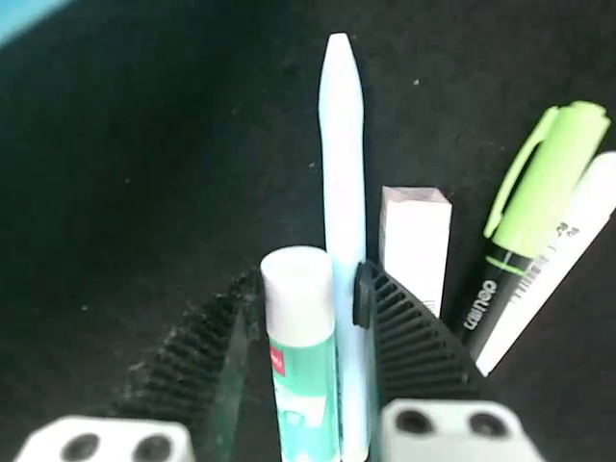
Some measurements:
How far back from the lens is pixel [381, 330]? approximately 4.0 in
How far back from the lens is the eraser @ [416, 242]? approximately 4.8 in
How far back from the lens is the pale blue pen @ [342, 144]? approximately 4.5 in
How far back from the lens is the glue stick @ [299, 337]? approximately 4.8 in
